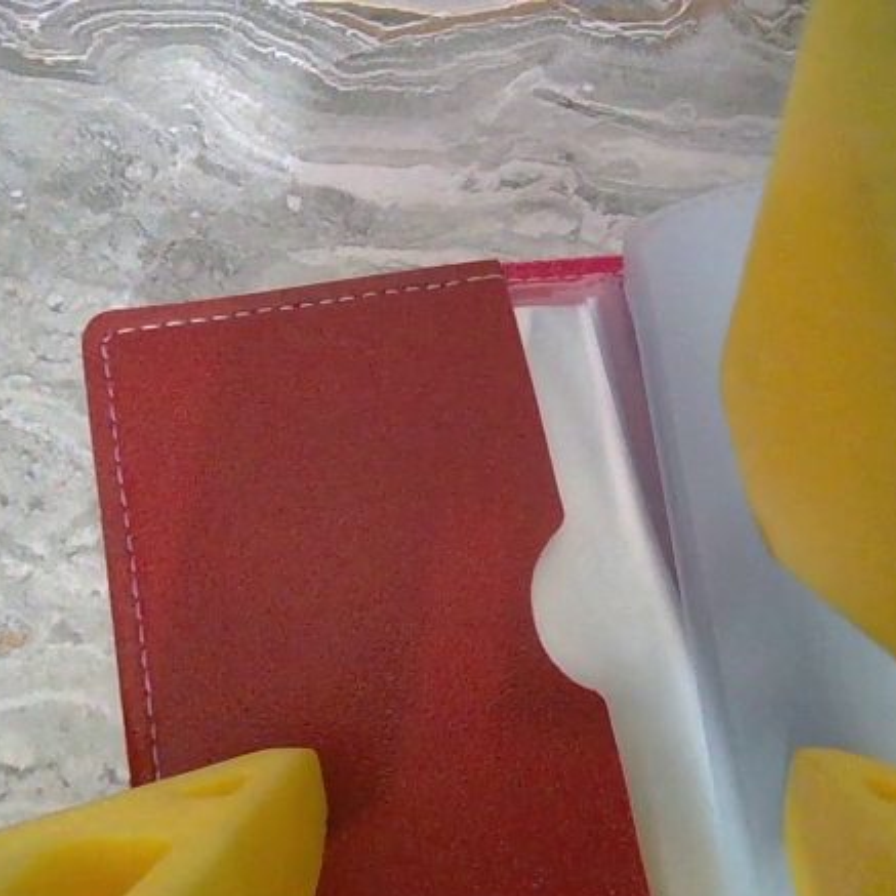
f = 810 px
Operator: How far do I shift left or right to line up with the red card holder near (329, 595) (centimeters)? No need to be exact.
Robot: Left by 3 centimetres
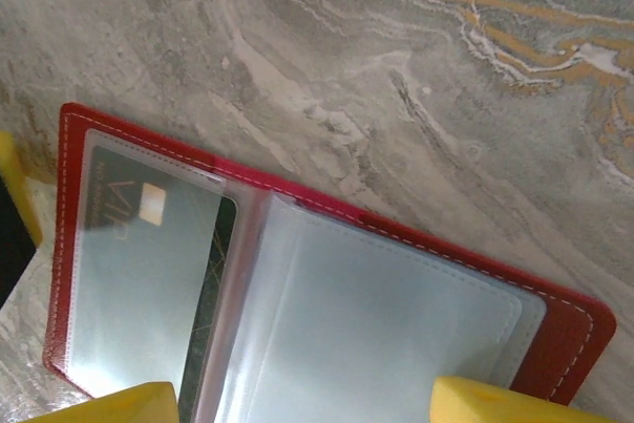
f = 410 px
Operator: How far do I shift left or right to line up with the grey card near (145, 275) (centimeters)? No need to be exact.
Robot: Left by 5 centimetres
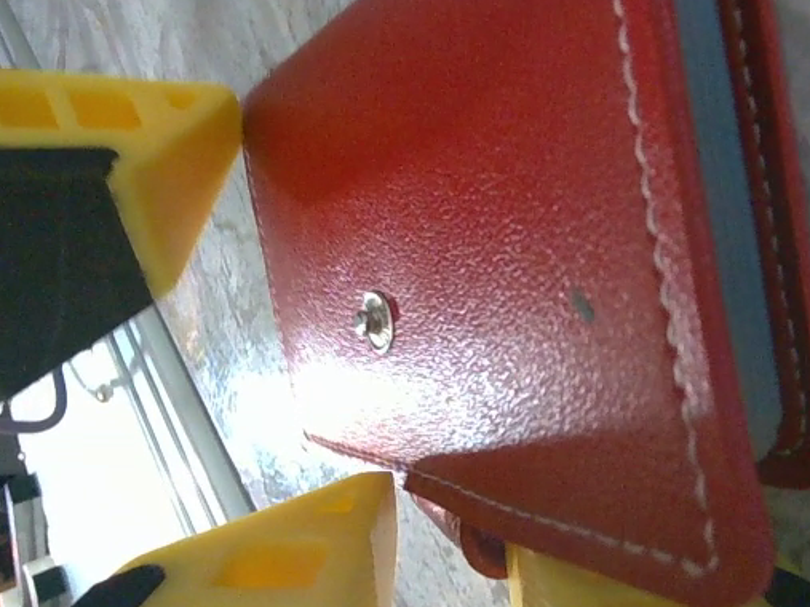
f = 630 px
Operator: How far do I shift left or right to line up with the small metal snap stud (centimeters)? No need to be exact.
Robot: Left by 1 centimetre
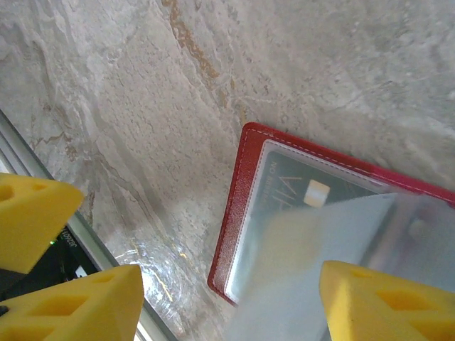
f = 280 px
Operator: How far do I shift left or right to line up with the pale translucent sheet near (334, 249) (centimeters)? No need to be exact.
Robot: Right by 4 centimetres
